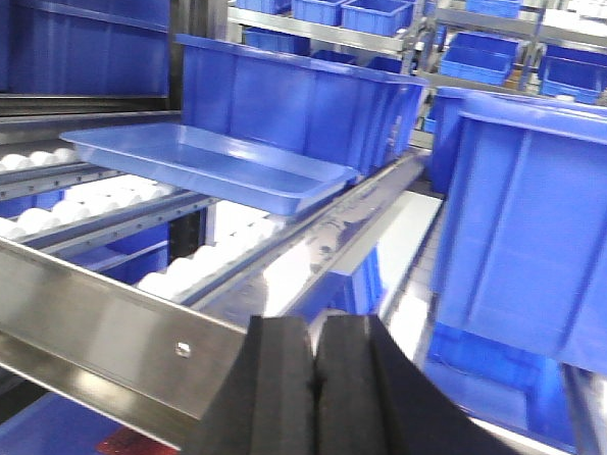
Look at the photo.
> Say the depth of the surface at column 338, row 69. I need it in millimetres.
714 mm.
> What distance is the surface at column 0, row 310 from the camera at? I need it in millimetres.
338 mm.
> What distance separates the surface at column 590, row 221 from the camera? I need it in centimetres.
31.2 cm.
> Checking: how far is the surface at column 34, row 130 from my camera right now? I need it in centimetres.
67.6 cm.
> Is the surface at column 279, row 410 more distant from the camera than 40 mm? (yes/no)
Yes.
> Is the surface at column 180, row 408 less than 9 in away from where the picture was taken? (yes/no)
No.
